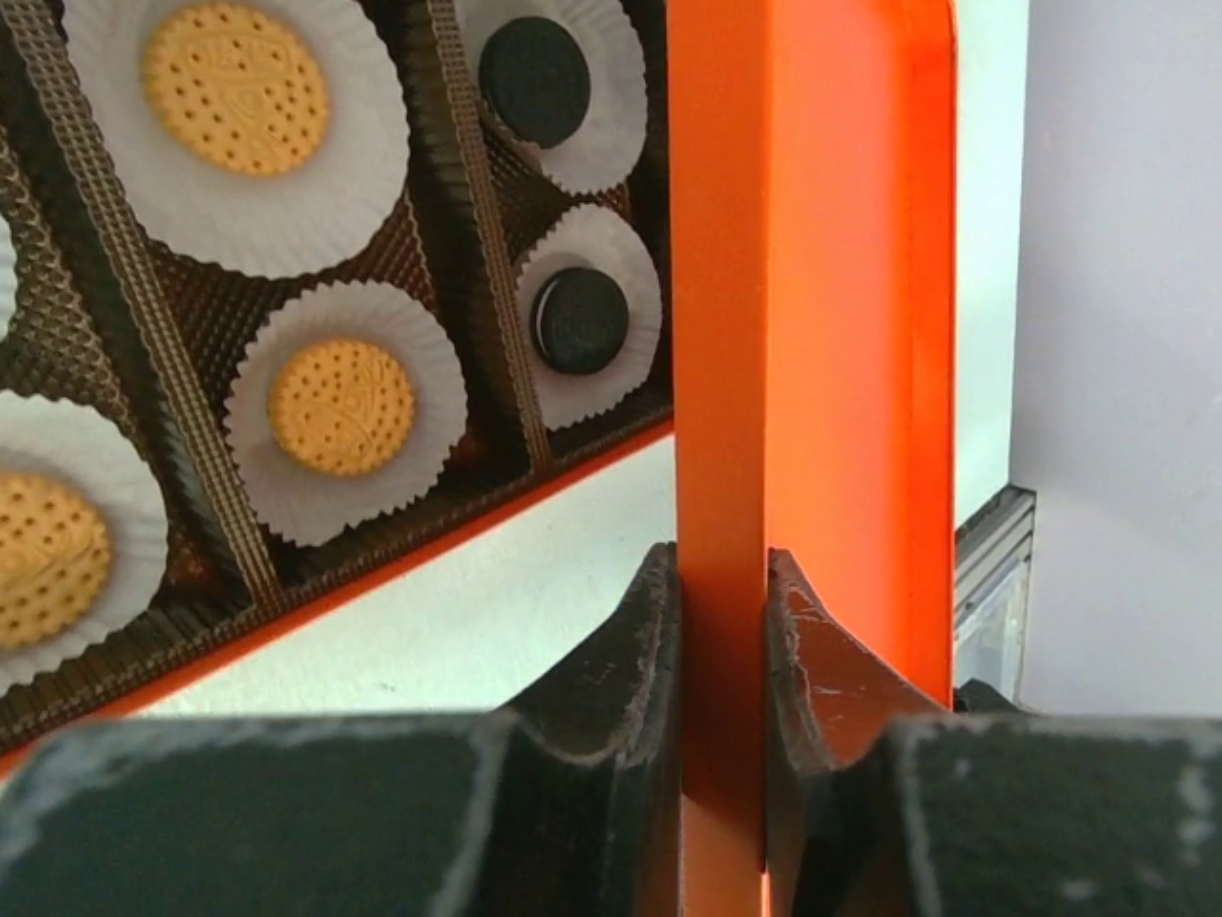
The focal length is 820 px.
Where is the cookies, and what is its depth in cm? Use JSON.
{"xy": [342, 405], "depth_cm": 28.1}
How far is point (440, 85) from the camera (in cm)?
25.8
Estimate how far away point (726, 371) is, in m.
0.110
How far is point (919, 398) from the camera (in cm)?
29.6
